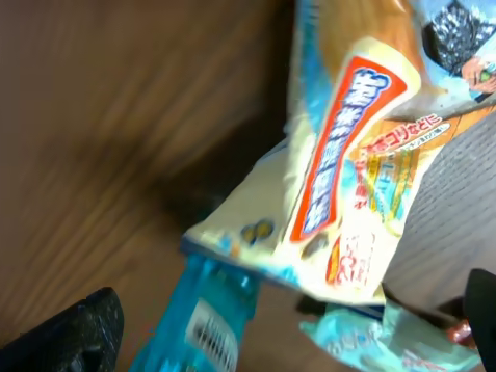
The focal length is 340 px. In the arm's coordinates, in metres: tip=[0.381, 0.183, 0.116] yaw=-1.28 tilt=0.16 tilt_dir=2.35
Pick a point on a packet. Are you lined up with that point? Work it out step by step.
Packet: pixel (407, 68)
Where the gripper would land: (302, 200)
Error right in the picture: about 0.035 m
Error up in the picture: about 0.055 m
Picture right, in the arm's axes = (cos(yaw), sin(yaw)) = (cos(-1.28), sin(-1.28)) = (0.287, -0.958)
Picture up, in the arm's axes = (-sin(yaw), cos(yaw)) = (0.958, 0.287)
Move = error right * picture right + error up * picture up = 0.035 * (0.287, -0.958) + 0.055 * (0.958, 0.287) = (0.063, -0.018) m
Goal = tip + move = (0.381, 0.183) + (0.063, -0.018) = (0.444, 0.165) m
Length of the move = sqrt(0.063^2 + (-0.018)^2) = 0.066 m
Lined up (within 0.02 m)? 0.066 >= 0.02, so no
